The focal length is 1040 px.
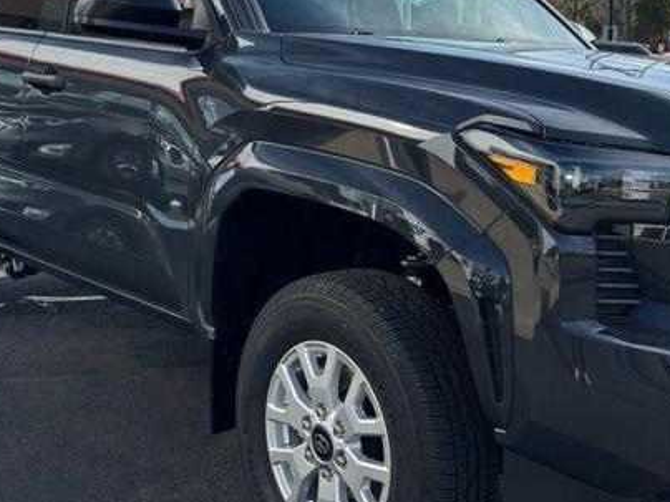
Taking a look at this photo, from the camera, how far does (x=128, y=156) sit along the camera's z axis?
3446 millimetres

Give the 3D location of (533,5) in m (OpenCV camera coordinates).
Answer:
(0.83, -1.03, 4.26)

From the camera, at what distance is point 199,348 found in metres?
5.04

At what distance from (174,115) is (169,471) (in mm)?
1247

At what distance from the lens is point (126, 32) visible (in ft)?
10.8

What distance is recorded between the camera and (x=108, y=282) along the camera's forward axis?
373cm

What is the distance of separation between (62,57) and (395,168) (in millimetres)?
1789

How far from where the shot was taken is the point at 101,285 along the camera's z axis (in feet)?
12.4

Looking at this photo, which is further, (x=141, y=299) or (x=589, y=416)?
(x=141, y=299)

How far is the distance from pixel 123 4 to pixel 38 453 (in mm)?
1681

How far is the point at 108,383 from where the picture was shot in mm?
4570

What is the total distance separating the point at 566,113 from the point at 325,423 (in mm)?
1005

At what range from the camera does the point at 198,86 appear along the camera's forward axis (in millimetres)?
3162

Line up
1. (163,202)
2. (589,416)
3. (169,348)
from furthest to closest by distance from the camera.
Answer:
1. (169,348)
2. (163,202)
3. (589,416)

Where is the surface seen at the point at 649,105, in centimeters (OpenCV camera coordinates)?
(72, -33, 232)

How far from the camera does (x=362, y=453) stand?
2.66m

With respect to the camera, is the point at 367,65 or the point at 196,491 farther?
the point at 196,491

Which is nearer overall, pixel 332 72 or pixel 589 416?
pixel 589 416

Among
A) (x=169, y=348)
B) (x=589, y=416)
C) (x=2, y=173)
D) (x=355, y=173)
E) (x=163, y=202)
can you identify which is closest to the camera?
(x=589, y=416)

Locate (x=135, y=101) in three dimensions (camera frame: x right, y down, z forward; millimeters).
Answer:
(-644, -487, 3405)

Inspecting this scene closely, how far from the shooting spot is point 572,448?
2234 mm

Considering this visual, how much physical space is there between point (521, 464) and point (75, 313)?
3764 mm

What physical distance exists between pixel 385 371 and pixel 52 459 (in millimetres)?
1768
